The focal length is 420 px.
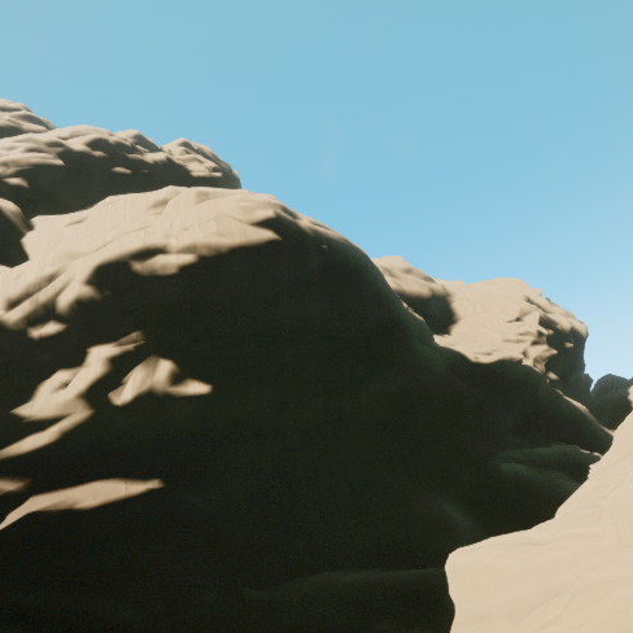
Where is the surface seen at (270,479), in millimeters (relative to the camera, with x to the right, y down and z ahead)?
(-3012, 10705, 26258)

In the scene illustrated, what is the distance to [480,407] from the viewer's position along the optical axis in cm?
4338

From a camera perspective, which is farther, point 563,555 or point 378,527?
point 378,527

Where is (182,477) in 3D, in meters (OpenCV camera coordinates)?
(-7.98, 9.63, 23.72)

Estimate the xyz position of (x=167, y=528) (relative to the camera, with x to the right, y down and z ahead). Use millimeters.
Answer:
(-8689, 12431, 23063)

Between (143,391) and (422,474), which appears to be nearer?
(143,391)

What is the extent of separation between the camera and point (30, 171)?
43474 mm

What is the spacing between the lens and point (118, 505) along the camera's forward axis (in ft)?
70.0

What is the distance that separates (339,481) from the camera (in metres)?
28.6

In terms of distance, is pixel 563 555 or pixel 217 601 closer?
pixel 563 555

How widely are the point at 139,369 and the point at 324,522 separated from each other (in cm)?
1523

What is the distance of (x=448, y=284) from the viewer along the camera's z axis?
80.6 metres

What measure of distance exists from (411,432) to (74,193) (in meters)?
43.5

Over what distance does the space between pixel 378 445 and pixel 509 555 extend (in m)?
23.1

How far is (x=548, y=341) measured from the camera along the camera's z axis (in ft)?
204

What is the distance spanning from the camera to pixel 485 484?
1418 inches

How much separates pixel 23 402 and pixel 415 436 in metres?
29.5

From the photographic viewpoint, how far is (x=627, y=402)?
6132cm

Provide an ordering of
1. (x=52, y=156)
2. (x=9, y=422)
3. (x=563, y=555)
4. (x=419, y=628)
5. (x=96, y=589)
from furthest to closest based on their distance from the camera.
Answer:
(x=52, y=156) → (x=419, y=628) → (x=9, y=422) → (x=96, y=589) → (x=563, y=555)

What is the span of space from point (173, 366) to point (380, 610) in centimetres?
2139

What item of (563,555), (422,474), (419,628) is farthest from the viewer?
(422,474)

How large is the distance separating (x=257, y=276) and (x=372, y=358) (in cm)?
1225

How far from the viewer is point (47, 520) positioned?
19.5m
